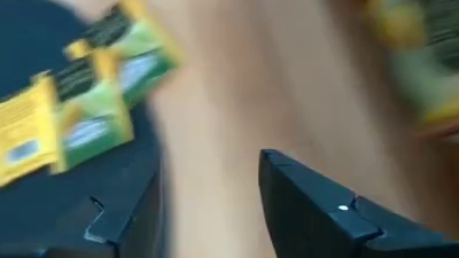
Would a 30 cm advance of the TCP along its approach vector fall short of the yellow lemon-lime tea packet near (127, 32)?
Nope.

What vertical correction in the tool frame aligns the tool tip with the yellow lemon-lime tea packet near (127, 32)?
1.0 cm up.

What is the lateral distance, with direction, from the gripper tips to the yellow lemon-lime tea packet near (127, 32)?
5.0 cm left.

